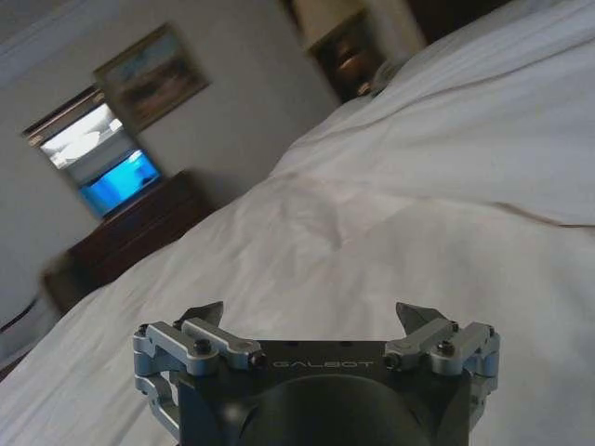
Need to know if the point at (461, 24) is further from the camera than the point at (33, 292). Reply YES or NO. NO.
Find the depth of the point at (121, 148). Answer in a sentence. Looking through the camera, the point at (121, 148) is about 10.8 ft away.
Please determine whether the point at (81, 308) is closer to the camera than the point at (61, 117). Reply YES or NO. YES.
